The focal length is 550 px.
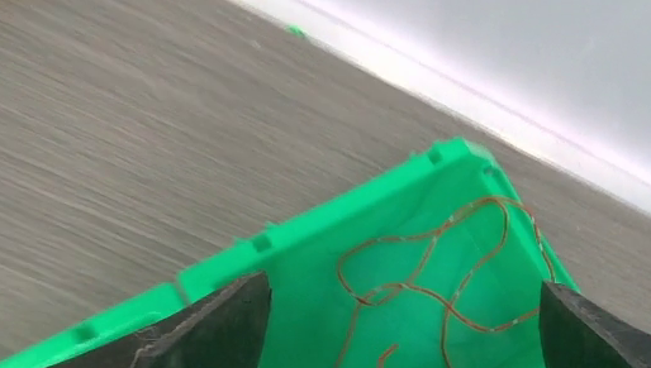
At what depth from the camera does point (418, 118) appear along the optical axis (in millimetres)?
350

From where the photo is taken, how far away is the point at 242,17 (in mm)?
364

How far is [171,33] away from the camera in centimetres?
35.5

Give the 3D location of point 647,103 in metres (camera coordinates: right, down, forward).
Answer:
(0.193, -0.050, 0.308)

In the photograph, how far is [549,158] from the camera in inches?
13.87

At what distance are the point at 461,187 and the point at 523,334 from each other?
90 mm

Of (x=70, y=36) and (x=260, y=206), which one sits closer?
(x=260, y=206)

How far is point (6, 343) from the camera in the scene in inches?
11.14

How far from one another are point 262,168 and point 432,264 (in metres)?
0.113

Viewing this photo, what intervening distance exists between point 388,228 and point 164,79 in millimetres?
159

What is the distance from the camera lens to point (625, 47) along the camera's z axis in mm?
285

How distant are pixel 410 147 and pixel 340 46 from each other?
0.081 m

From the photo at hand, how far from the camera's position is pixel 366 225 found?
10.65 inches

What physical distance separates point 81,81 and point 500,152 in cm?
25.1

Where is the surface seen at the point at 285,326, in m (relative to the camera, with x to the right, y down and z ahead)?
(-0.020, 0.076, 0.291)

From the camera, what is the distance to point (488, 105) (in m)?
0.359

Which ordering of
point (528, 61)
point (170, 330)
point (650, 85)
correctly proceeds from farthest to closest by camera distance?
point (528, 61) > point (650, 85) > point (170, 330)

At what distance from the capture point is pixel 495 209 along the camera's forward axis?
0.946 ft

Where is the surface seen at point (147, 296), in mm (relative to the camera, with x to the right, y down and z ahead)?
(-68, 44, 221)

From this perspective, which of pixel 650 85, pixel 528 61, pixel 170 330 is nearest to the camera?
pixel 170 330

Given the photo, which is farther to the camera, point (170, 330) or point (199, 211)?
point (199, 211)

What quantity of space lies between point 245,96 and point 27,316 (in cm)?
16.3

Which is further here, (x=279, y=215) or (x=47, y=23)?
(x=47, y=23)
